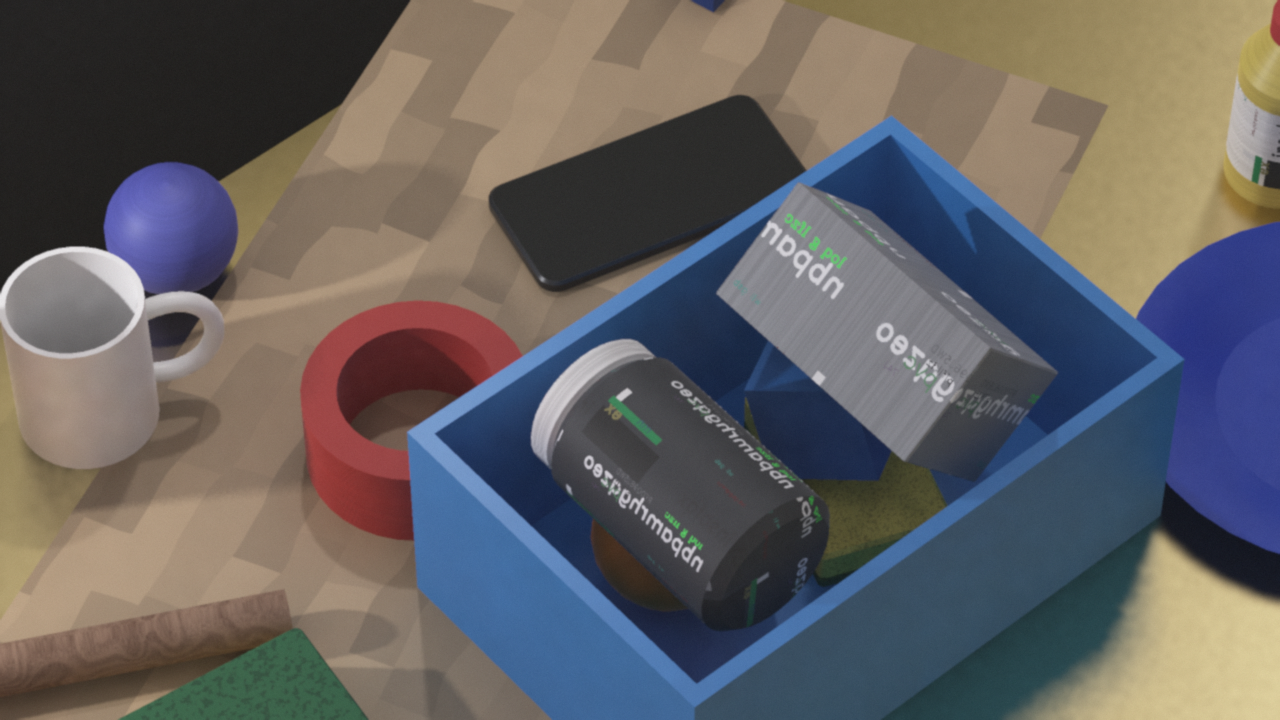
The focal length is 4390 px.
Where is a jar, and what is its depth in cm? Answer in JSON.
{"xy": [680, 485], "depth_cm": 194.7}
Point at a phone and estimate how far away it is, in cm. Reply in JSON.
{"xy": [643, 192], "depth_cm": 224.3}
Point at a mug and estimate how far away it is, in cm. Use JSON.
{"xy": [91, 354], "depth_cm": 207.6}
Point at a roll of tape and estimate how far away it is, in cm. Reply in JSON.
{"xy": [378, 371], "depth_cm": 215.2}
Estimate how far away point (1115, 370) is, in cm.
206.7
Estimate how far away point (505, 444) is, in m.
2.051
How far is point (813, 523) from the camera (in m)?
1.955
